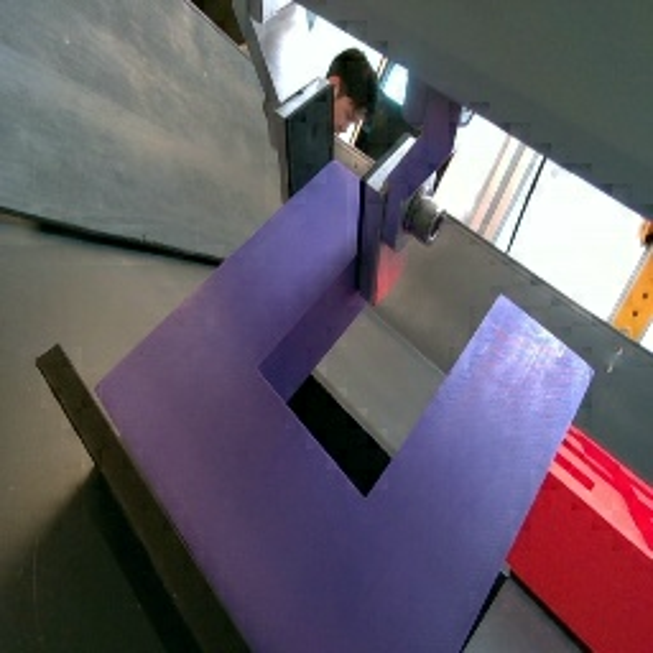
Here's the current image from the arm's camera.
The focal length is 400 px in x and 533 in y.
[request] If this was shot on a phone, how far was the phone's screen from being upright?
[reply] 14 deg
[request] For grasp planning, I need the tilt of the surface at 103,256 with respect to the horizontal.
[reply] 0 deg
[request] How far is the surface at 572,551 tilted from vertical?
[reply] 1 deg
